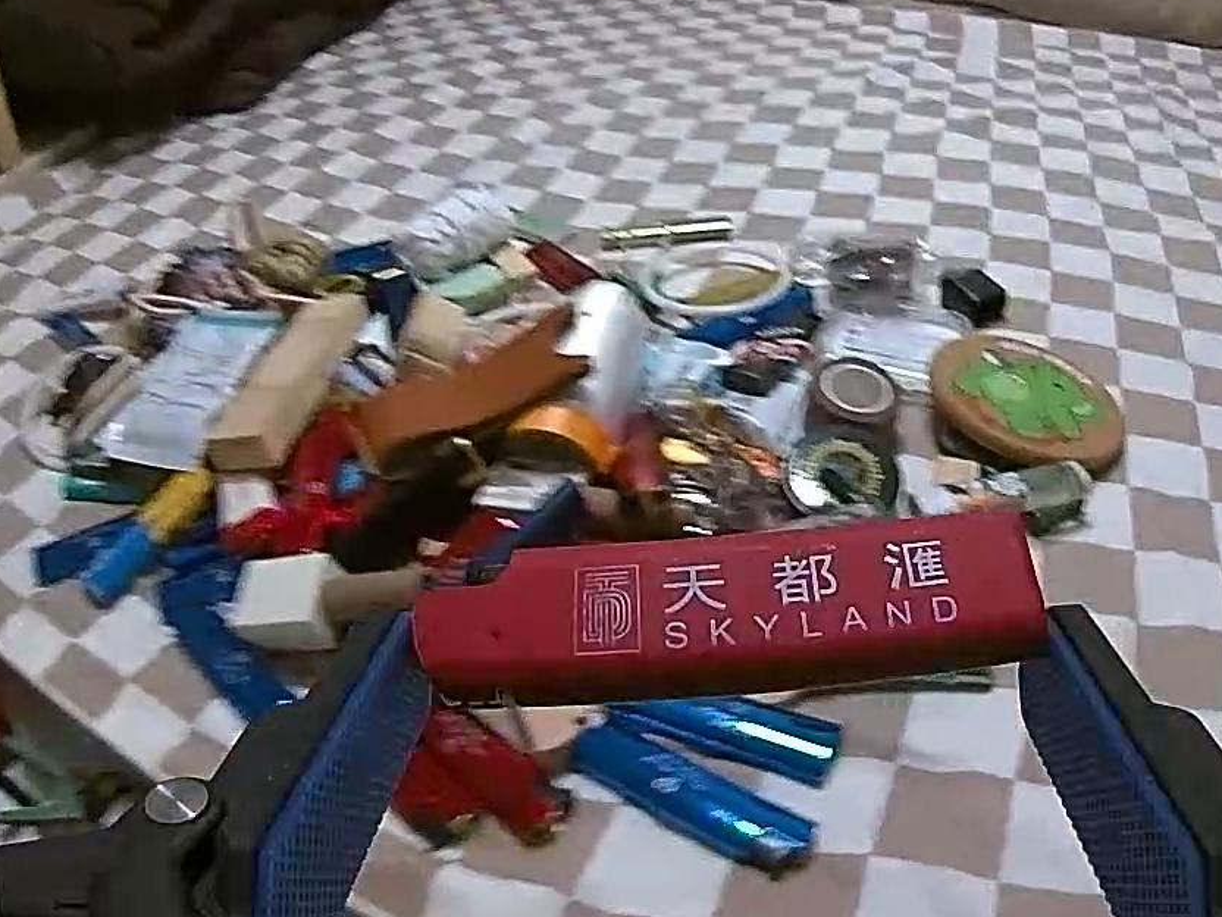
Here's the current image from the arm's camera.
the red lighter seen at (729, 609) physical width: 20 mm
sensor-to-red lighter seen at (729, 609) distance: 107 mm
